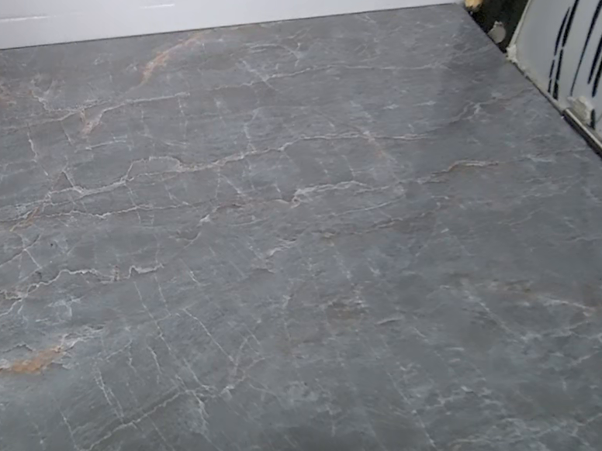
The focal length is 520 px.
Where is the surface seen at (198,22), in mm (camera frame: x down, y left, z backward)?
(-158, 87, -434)

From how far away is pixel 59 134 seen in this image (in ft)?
0.965

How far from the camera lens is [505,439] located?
0.694ft

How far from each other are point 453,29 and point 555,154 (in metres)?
0.133

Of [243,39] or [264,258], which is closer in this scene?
[264,258]

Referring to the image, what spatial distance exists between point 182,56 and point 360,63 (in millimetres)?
118

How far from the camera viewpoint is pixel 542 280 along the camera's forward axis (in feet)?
0.868

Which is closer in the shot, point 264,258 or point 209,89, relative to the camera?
point 264,258

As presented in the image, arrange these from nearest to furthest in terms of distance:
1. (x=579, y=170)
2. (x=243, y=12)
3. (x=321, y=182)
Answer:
(x=321, y=182), (x=579, y=170), (x=243, y=12)

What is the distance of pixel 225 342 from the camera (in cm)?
21.7

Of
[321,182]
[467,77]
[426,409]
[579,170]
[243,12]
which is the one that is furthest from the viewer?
[243,12]

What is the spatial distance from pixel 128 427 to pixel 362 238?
138mm

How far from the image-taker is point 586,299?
0.261 metres

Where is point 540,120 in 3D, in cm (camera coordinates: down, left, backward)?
(-5.3, -12.3, -34.7)

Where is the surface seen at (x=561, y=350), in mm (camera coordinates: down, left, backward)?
(46, -94, -241)

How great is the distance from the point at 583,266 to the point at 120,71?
0.276 metres

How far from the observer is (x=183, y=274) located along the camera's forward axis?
0.236 meters

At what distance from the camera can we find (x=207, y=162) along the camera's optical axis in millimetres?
292

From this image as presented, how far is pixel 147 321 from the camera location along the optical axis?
21.7cm

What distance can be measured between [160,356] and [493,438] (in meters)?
0.122

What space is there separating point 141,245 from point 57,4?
0.862 ft

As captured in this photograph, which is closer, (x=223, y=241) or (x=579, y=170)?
(x=223, y=241)

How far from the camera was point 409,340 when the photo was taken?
0.233 meters
